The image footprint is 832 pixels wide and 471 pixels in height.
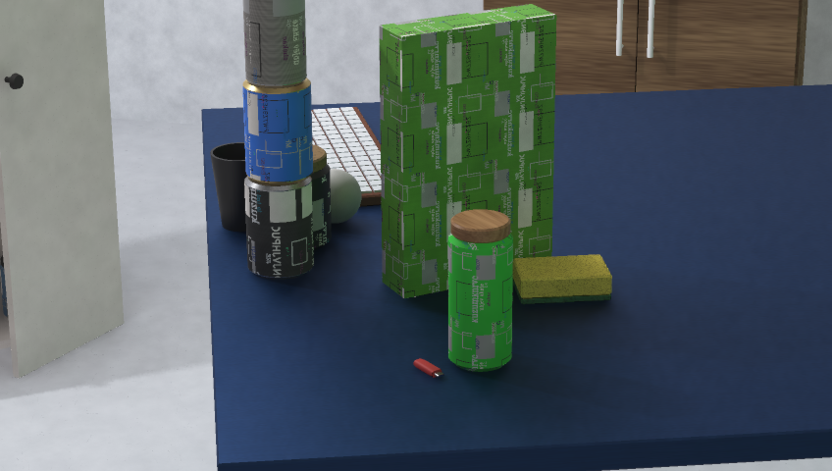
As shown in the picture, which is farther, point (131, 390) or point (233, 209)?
point (131, 390)

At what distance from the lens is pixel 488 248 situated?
1.988 metres

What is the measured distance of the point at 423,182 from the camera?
217.8cm

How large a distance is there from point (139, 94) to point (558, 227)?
9.067 feet

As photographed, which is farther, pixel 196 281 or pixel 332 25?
pixel 332 25

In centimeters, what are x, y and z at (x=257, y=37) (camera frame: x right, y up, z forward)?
(-16.8, 21.0, 217.3)

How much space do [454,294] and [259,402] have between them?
219mm

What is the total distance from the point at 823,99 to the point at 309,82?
953 mm

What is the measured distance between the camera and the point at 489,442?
1.896 metres

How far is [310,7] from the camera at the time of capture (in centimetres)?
483.2

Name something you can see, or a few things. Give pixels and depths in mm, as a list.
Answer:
- can (278, 133): 2206 mm

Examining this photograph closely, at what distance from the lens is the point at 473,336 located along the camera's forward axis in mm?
2021

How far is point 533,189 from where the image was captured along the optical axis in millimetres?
2247

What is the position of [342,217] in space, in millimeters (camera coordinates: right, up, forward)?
(-86, 21, 2409)

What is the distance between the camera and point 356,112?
2792mm

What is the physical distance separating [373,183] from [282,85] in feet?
1.153

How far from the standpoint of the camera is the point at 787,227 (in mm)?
2411

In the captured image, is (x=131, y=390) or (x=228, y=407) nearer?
(x=228, y=407)
